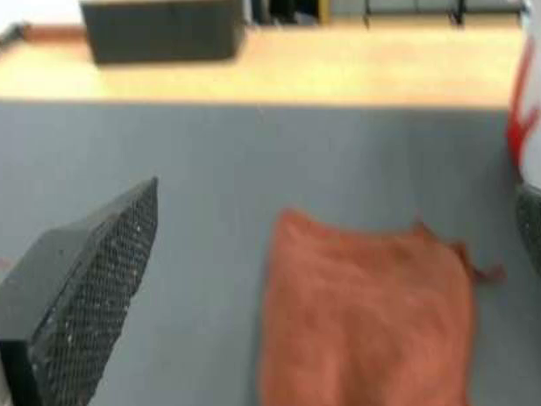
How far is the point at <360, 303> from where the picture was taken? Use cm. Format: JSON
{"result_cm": 23.9}

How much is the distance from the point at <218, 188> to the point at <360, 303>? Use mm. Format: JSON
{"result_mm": 204}

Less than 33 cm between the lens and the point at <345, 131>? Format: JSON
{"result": false}

